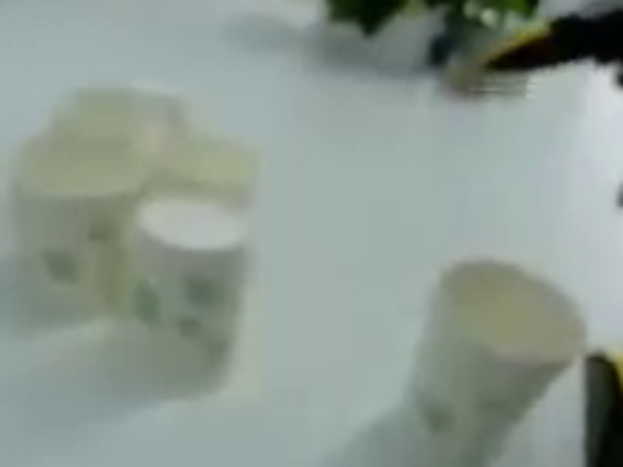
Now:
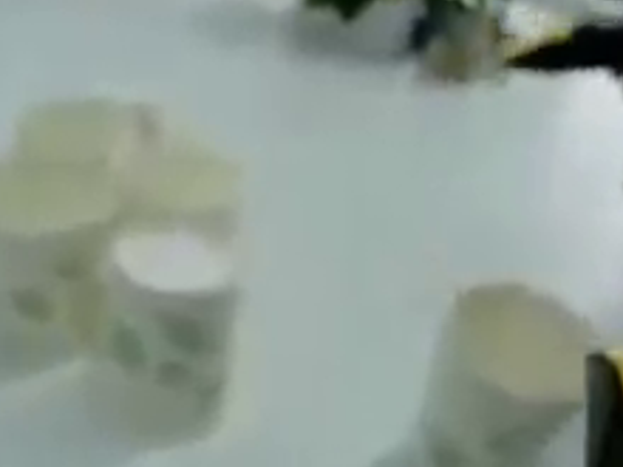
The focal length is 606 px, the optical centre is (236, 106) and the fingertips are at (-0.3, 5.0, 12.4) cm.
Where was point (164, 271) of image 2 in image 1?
[186, 232]
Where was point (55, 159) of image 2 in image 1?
[87, 138]
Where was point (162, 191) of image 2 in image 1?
[185, 168]
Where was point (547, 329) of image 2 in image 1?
[540, 308]
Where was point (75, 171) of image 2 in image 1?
[105, 149]
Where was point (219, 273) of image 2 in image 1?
[235, 236]
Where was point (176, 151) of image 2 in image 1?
[199, 137]
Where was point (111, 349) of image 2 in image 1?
[133, 308]
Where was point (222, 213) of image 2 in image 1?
[239, 189]
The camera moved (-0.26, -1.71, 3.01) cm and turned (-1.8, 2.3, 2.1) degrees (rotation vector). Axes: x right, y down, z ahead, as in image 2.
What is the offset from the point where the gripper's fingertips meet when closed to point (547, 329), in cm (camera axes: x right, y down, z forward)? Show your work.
Match in image 1: (540, 308)
Lens distortion: too large to triangulate
Depth: about 21.9 cm
Right of the camera: about 13.2 cm
Down from the camera: about 9.4 cm
From the fingertips = (right, down, depth) - fingertips = (13.2, 9.4, 21.9) - (-0.3, 5.0, 12.4) = (13.5, 4.4, 9.5) cm
Between the fingers? no
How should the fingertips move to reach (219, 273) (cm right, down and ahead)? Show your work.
Match in image 1: (235, 236)
Lens distortion: small
With the camera's turn undone = (235, 236) rotated by (1.8, -2.3, -2.1) degrees = (215, 217)
Shift in y = 217 - 273 = -56 px
Pixels from centre = 217 - 106 = 111 px
Depth = (focal length * move down - pixels from centre * move ahead) / shift = (606 * (-1.71) - 111 * 3.01) / (-56) = (-1036.26 - 334.11) / (-56) = -1370.37 / (-56) = 24.5 cm
Right of the camera = (x - centre x) * depth / focal length = (219 - 236) * 24.5 / 606 = -0.7 cm
Down from the camera = (y - centre y) * depth / focal length = (273 - 106) * 24.5 / 606 = 6.8 cm
From the fingertips = (right, down, depth) - fingertips = (-0.7, 6.8, 24.5) - (-0.3, 5.0, 12.4) = (-0.4, 1.8, 12.1) cm
Between the fingers? no
